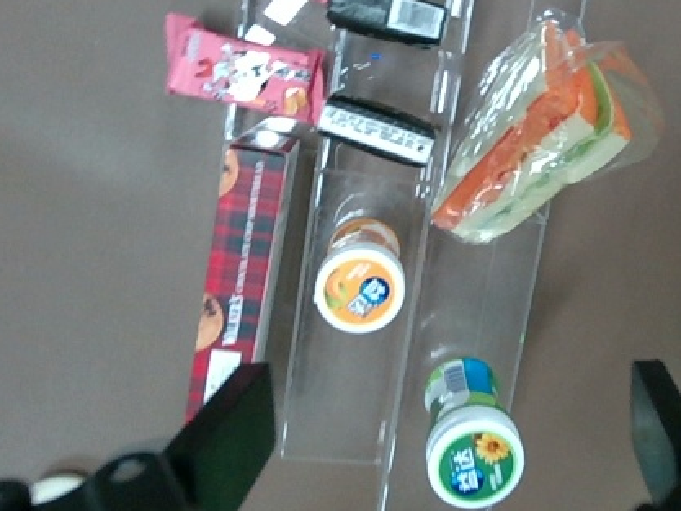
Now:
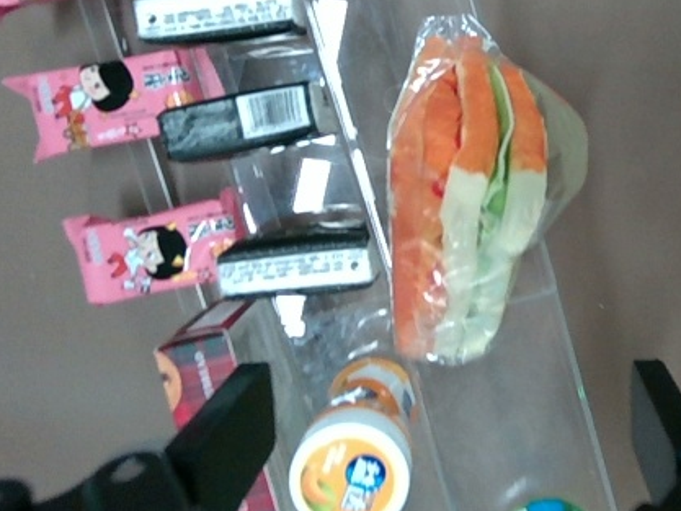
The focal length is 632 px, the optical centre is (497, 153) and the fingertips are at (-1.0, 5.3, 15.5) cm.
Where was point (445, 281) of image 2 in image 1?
[507, 182]
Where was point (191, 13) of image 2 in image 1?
out of view
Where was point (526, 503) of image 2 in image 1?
[463, 356]
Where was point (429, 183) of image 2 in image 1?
[552, 116]
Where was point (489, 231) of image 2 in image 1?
[566, 161]
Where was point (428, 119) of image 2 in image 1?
[570, 79]
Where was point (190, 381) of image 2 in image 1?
[244, 179]
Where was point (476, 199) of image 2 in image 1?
[576, 138]
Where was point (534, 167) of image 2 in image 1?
[625, 135]
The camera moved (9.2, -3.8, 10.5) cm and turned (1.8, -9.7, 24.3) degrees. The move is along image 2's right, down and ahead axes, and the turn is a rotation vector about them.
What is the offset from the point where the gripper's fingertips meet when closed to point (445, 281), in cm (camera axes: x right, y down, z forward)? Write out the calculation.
Same point in image 1: (507, 182)
Lens distortion: small
With the camera's turn undone = (507, 182) rotated by (-1.8, 9.7, -24.3) degrees = (628, 173)
Shift in x = 628 − 445 = 183 px
Pixels from centre = 628 − 497 = 131 px
Depth = (focal length × move right − pixels from centre × move ahead) ÷ shift = (632 × 9.2 − 131 × 10.5) ÷ 183 = (5814.4 − 1375.5) ÷ 183 = 4438.9 ÷ 183 = 24.3 cm
Right of the camera = (x − centre x) × depth ÷ focal length = (445 − 497) × 24.3 ÷ 632 = -2.0 cm
Down from the camera = (y − centre y) × depth ÷ focal length = (281 − 153) × 24.3 ÷ 632 = 4.9 cm
From the fingertips = (right, down, depth) − fingertips = (-2.0, 4.9, 24.3) − (-1.0, 5.3, 15.5) = (-1.0, -0.4, 8.8) cm
Between the fingers? no
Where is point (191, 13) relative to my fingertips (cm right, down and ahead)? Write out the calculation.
Same point in image 1: out of view, so can't triangulate
Depth by eye ≈ 29.0 cm
Right of the camera ≈ -14.2 cm
Down from the camera ≈ -6.5 cm
From the fingertips = (right, down, depth) − fingertips = (-14.2, -6.5, 29.0) − (-1.0, 5.3, 15.5) = (-13.2, -11.8, 13.5) cm
Between the fingers? no
